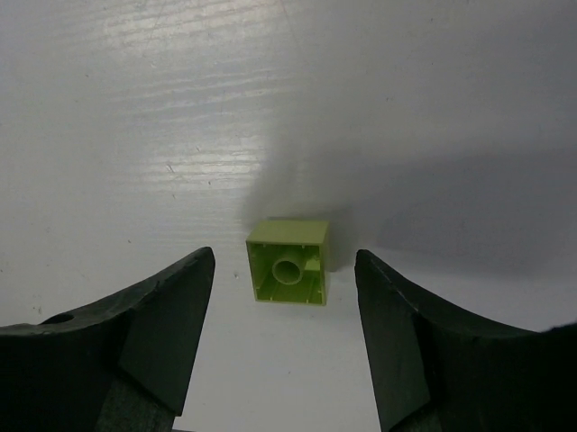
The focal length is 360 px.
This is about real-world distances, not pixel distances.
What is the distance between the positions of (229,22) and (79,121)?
0.271 ft

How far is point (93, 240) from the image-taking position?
18.6cm

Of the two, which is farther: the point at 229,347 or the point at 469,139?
the point at 229,347

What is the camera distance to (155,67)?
5.51 inches

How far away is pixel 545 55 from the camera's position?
11.4cm

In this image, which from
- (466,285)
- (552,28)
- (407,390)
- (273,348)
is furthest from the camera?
(273,348)

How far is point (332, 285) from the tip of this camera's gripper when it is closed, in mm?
34

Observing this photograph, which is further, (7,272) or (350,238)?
(7,272)

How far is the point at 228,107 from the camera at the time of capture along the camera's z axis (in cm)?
14.1

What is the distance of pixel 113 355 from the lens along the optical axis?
72 millimetres

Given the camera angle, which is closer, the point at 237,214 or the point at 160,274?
the point at 160,274

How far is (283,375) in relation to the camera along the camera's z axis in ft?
0.664

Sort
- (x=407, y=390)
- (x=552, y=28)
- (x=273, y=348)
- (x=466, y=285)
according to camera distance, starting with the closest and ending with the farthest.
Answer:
(x=407, y=390) < (x=552, y=28) < (x=466, y=285) < (x=273, y=348)

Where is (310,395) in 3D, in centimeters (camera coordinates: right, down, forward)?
(0.9, 10.6, 20.5)

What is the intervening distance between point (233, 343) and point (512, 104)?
17.4 centimetres

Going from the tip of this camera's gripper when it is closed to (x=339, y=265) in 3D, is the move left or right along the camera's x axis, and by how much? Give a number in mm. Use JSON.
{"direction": "right", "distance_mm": 25}

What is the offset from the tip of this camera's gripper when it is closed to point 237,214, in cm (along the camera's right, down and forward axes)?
(-2.1, -1.8, 1.3)

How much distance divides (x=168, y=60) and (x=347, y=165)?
8.2 cm

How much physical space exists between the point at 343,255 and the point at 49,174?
0.488 ft

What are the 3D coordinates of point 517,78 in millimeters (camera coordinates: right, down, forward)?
(75, -46, 118)

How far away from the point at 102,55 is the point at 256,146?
0.072m

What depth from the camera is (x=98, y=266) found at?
0.193 metres

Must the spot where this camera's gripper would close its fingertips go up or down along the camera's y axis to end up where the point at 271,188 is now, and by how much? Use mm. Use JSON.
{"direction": "up", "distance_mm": 30}

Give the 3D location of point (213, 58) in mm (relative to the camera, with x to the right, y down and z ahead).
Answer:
(-31, -59, 134)

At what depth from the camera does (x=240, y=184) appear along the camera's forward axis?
0.155m

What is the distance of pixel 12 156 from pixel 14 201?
1.04 inches

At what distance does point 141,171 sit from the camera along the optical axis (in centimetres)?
16.2
